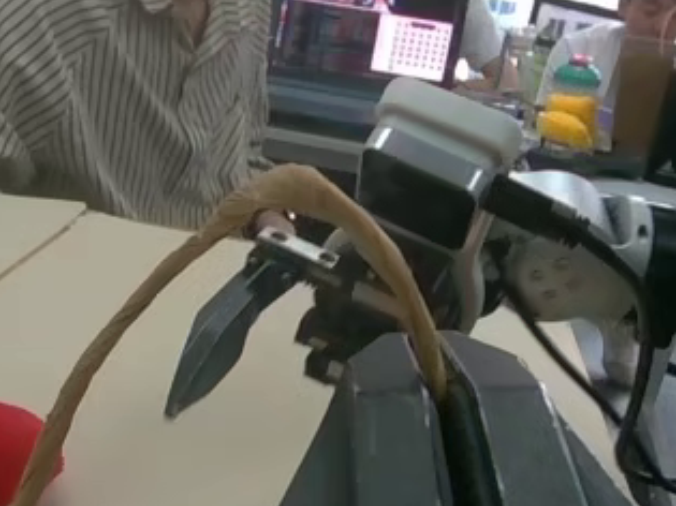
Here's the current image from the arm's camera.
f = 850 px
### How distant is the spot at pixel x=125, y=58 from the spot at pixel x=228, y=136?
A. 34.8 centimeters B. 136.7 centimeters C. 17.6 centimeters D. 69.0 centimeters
C.

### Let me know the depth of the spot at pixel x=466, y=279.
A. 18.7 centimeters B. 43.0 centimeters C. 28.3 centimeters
C.

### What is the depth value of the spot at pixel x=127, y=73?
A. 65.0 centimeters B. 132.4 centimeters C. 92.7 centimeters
C.

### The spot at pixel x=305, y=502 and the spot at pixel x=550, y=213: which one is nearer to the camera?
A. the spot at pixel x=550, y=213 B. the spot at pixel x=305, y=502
B.

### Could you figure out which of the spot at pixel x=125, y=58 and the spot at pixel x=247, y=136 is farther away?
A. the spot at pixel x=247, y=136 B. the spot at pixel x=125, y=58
A.

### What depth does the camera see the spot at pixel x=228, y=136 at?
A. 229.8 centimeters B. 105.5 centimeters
B.

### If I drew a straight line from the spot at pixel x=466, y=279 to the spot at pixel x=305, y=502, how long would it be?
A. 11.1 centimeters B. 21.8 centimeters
B.

